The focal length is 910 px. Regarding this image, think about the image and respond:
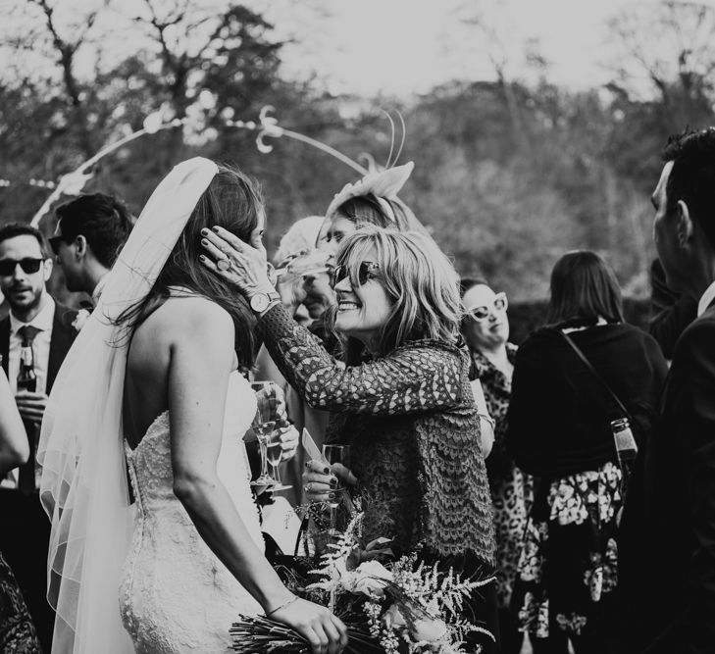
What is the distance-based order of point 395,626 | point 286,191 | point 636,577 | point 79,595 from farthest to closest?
1. point 286,191
2. point 79,595
3. point 395,626
4. point 636,577

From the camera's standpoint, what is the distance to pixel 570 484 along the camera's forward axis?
4.88m

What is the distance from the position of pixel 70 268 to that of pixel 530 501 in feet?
9.89

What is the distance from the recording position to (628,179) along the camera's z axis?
3192 centimetres

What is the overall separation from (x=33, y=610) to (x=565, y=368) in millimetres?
3058

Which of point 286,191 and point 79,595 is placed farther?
point 286,191

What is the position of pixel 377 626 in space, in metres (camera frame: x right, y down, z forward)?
(0.05, 0.77, 2.35)

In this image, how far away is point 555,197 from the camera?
31.0 metres

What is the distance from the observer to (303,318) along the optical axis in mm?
4629

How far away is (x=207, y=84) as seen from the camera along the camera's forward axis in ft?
37.3

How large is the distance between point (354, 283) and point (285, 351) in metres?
0.38

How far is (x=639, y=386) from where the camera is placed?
4.87 metres

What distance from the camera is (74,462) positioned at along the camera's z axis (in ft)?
9.70

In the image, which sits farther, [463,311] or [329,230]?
[329,230]

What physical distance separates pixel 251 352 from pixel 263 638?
35.1 inches

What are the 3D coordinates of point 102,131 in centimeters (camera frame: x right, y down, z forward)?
(-292, -223, 1043)

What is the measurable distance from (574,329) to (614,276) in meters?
0.40

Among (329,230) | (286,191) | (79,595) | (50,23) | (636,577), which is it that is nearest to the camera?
(636,577)

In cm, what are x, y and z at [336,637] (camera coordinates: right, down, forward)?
(-5, 77, 227)

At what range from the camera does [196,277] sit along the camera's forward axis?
2.60 m

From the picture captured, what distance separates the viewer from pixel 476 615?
3143mm

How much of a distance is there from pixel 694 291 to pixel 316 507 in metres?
1.35

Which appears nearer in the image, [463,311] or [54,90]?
[463,311]
